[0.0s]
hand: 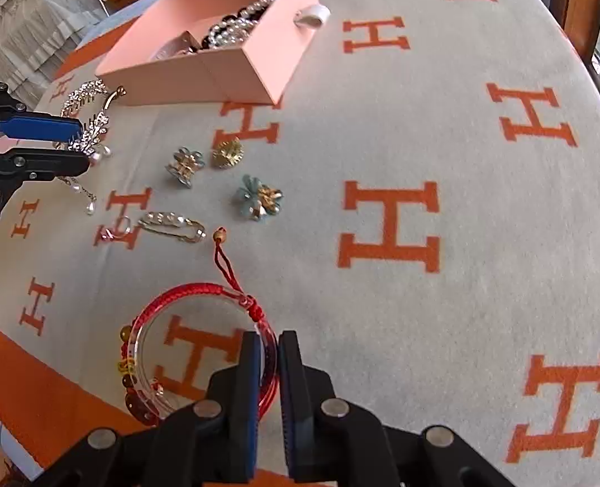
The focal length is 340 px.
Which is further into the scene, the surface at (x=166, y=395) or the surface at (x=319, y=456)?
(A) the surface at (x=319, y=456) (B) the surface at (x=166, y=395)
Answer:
(B) the surface at (x=166, y=395)
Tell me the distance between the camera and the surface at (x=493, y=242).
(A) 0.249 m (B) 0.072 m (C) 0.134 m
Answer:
(C) 0.134 m
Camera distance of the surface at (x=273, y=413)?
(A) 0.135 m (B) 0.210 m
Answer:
(A) 0.135 m
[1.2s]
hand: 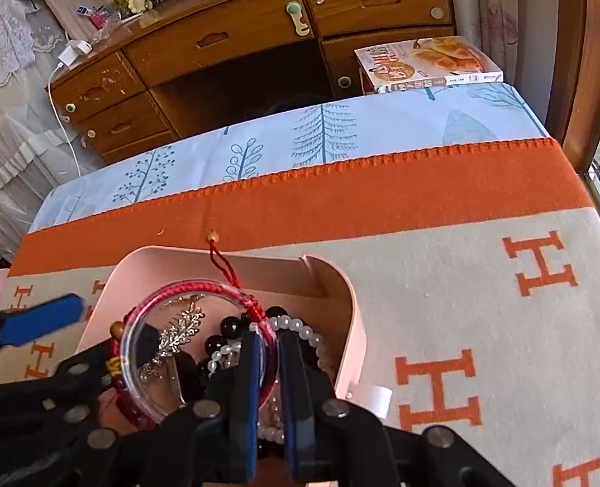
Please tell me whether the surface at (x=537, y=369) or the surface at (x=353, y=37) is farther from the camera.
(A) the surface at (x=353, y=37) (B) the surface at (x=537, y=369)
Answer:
(A) the surface at (x=353, y=37)
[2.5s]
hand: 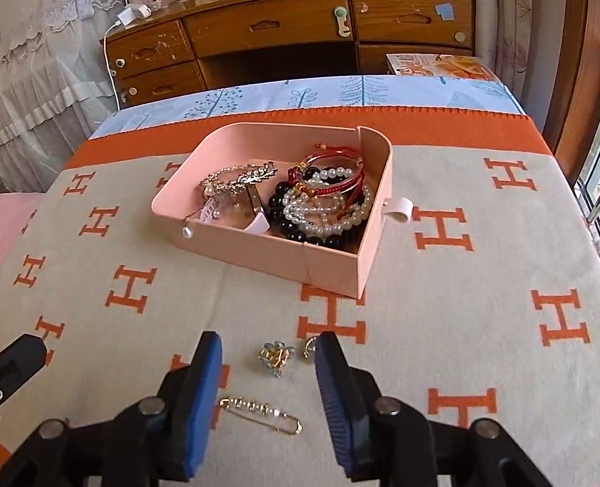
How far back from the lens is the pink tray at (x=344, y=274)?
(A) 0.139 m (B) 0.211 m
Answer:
(B) 0.211 m
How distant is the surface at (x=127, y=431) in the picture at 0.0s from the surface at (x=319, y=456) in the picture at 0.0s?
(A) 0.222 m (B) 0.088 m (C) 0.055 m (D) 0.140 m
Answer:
(D) 0.140 m
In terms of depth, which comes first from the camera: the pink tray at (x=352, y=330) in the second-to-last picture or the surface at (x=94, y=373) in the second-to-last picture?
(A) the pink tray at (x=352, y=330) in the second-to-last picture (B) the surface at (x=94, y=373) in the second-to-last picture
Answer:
(B) the surface at (x=94, y=373) in the second-to-last picture
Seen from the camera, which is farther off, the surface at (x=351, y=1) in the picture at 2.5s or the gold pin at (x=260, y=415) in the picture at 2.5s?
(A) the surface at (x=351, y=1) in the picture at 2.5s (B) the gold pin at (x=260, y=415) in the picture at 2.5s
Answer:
(A) the surface at (x=351, y=1) in the picture at 2.5s
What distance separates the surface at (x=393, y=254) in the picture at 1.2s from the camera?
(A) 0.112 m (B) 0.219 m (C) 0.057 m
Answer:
(B) 0.219 m
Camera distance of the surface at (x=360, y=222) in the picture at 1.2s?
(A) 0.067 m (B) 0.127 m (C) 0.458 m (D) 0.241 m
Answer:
(D) 0.241 m
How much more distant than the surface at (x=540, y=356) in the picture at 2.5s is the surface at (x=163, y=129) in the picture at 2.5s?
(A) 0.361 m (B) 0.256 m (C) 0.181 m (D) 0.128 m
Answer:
(B) 0.256 m
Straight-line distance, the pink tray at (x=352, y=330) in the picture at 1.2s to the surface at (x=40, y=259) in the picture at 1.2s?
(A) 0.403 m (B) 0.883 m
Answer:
(A) 0.403 m
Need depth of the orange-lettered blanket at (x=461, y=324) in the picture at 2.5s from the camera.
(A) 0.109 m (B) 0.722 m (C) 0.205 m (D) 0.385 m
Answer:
(C) 0.205 m
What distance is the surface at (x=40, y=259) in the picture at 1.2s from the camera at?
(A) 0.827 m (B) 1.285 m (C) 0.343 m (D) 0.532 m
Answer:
(C) 0.343 m
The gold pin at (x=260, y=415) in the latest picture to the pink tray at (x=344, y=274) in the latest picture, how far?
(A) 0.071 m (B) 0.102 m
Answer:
(B) 0.102 m
